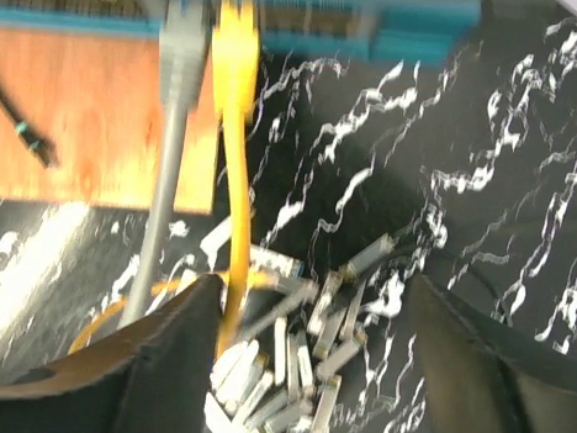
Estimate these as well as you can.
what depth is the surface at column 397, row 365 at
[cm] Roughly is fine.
45 cm
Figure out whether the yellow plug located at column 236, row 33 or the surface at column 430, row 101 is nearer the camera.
the yellow plug located at column 236, row 33
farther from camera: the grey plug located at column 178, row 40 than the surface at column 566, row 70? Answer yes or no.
no
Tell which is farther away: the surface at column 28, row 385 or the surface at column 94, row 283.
the surface at column 94, row 283
